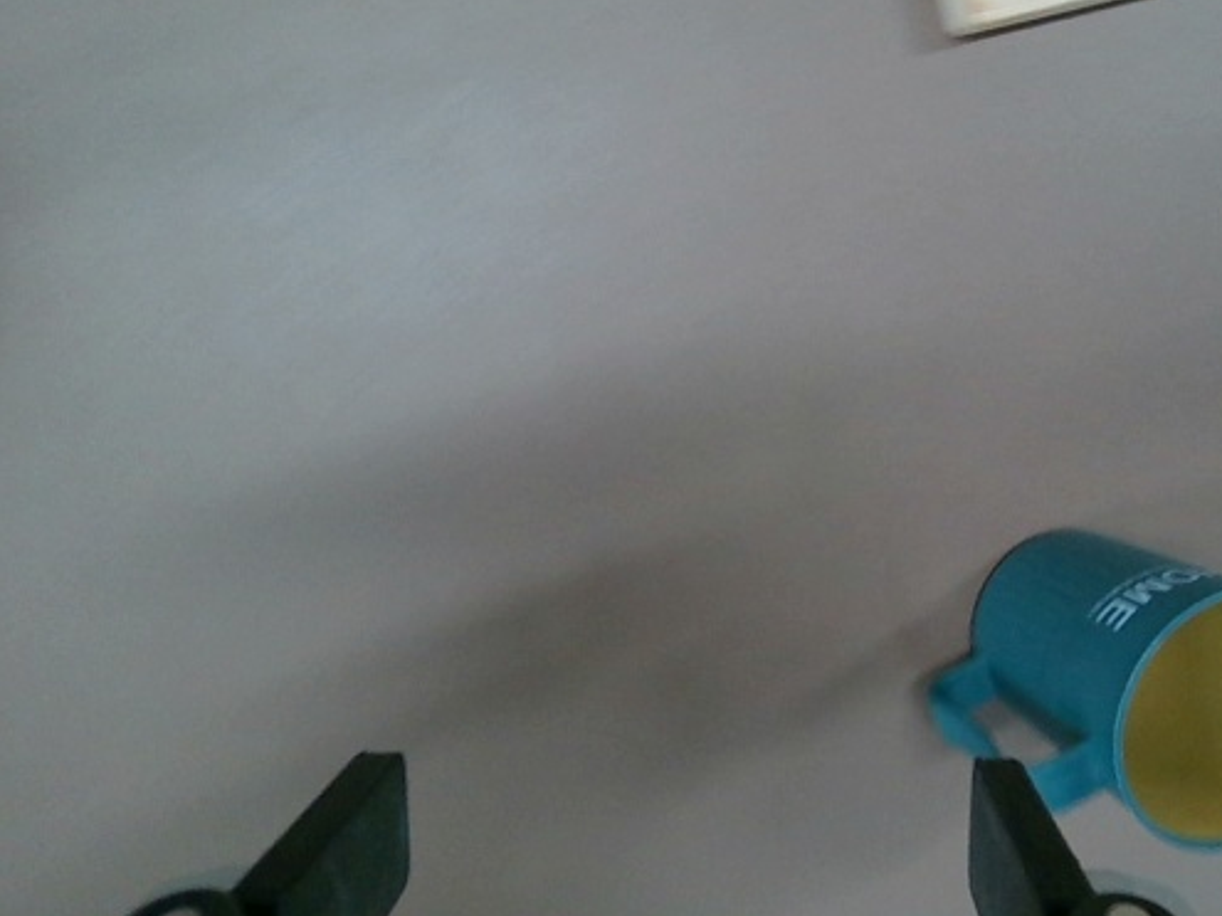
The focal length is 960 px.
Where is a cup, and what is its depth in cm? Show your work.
Pixel: (1141, 667)
Edge pixels: (1111, 793), (1180, 564)
Apparent size = sqrt((1180 - 1111)^2 + (793 - 564)^2) = 239 px
Actual size: about 7.4 cm
Depth = focal length * actual size / apparent size = 960 * 7.4 / 239 = 29.7 cm
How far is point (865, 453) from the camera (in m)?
0.342
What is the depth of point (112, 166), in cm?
27.2
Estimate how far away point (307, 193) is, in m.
0.286
